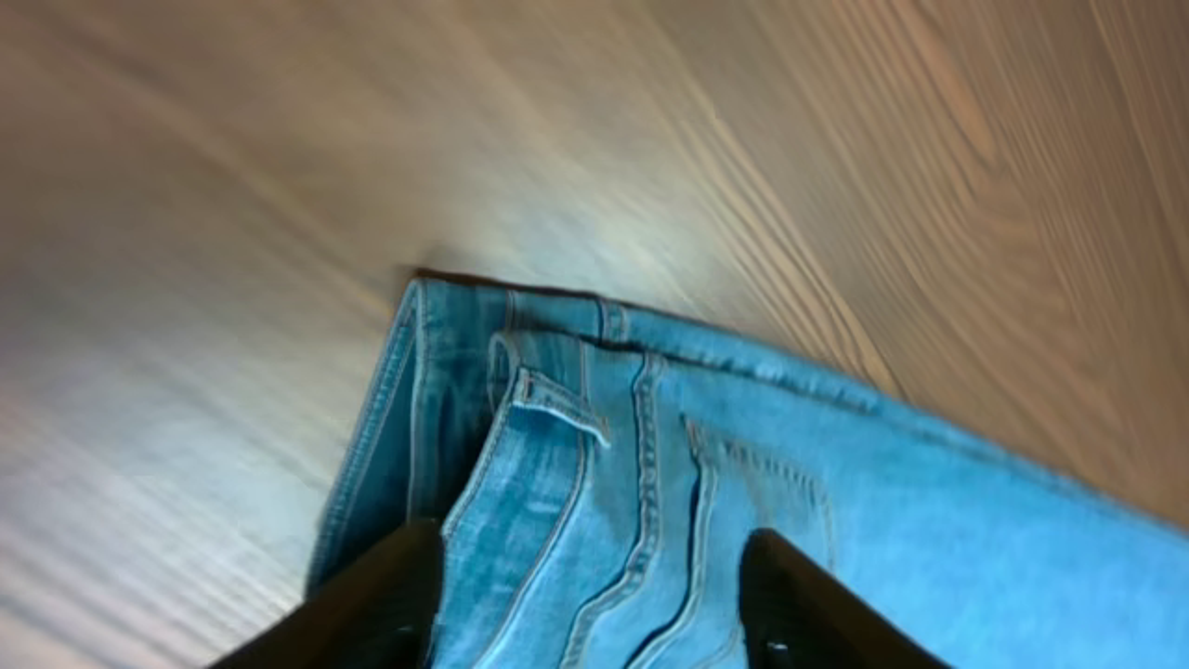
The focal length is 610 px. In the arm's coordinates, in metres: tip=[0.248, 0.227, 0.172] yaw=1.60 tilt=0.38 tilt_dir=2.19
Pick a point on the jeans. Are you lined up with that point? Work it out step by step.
Jeans: pixel (972, 539)
Where the gripper would land: (464, 315)
Gap right in the picture ≈ 0.321 m
Gap up in the picture ≈ -0.169 m
Picture right, in the arm's axes = (cos(yaw), sin(yaw)) = (cos(1.60), sin(1.60)) = (-0.029, 1.000)
Picture up, in the arm's axes = (-sin(yaw), cos(yaw)) = (-1.000, -0.029)
Move = gap right × picture right + gap up × picture up = 0.321 × (-0.029, 1.000) + (-0.169) × (-1.000, -0.029) = (0.160, 0.326) m
New position = tip + move = (0.248, 0.227) + (0.160, 0.326) = (0.408, 0.553) m
Distance to move = √(0.160² + 0.326²) = 0.363 m
Lined up (within 0.02 m)? 0.363 ≥ 0.02, so no
